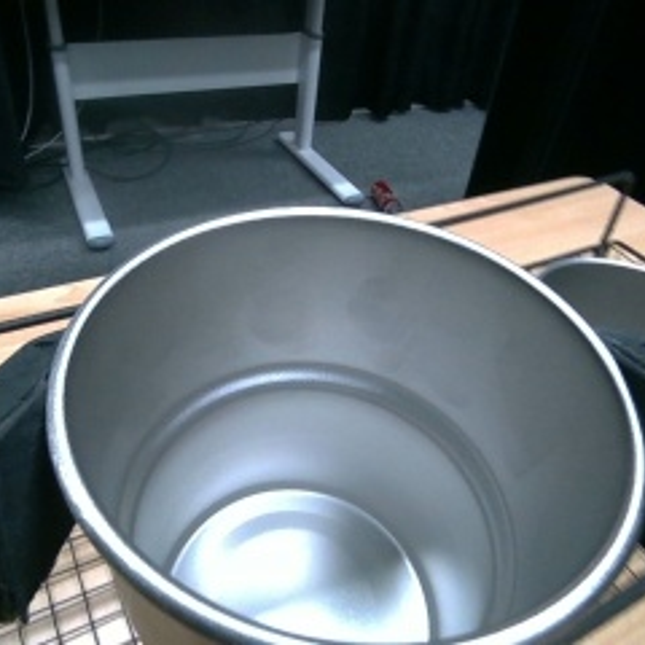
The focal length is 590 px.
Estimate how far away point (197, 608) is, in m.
0.050
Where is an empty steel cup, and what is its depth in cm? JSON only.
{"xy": [315, 334], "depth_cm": 10.8}
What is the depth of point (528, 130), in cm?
134.4
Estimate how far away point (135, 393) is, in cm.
9.0
